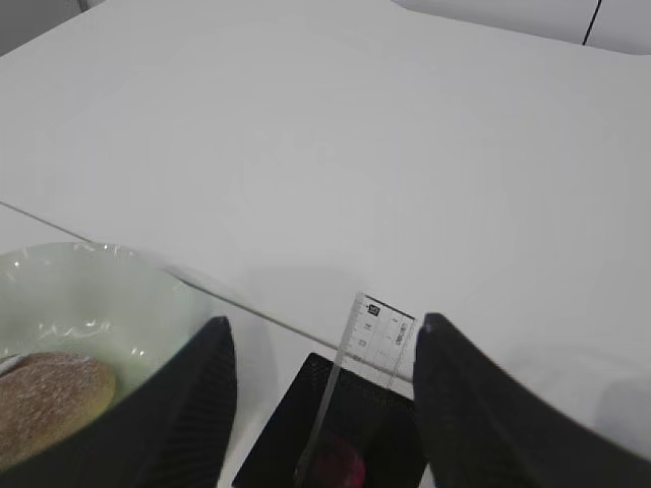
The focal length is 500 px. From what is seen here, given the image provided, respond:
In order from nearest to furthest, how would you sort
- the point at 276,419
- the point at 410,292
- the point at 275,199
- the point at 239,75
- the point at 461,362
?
the point at 461,362, the point at 276,419, the point at 410,292, the point at 275,199, the point at 239,75

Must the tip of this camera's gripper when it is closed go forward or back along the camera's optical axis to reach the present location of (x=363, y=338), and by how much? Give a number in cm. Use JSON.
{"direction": "forward", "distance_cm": 11.1}

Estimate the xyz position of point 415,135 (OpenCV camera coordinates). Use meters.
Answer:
(0.097, -0.098, 0.550)

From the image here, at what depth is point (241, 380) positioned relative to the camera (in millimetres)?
357

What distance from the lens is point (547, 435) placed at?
2.78 inches

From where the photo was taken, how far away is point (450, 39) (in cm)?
70.3

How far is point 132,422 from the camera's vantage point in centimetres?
7.5

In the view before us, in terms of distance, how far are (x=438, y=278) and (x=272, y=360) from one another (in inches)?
6.01

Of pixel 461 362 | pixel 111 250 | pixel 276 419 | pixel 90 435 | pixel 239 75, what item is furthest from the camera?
pixel 239 75

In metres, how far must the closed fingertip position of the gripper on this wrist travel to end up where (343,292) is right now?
0.29

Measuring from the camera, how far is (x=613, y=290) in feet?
1.33

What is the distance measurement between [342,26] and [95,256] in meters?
0.51

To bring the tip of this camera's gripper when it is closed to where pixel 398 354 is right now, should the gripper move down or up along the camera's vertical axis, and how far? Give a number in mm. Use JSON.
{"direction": "down", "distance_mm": 34}

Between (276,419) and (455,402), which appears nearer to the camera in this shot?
(455,402)

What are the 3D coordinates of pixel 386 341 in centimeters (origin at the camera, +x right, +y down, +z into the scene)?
(2.7, 5.3, 22.8)

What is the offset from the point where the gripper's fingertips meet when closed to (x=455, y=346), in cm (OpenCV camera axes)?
(2.6, -0.1, -2.3)

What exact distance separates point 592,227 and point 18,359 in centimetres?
45.7

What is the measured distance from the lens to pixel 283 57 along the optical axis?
67.3 cm

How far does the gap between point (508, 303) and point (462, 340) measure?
1.055 ft

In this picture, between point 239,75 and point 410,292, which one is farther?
point 239,75

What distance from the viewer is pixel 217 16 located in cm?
76.2

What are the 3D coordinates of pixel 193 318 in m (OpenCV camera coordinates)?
(-0.105, 0.074, 0.392)

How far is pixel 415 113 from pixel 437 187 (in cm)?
12.8

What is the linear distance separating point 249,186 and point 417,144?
0.611 ft

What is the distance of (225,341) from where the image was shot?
105 millimetres

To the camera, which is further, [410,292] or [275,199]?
[275,199]

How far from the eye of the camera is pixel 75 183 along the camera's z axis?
50.3 cm
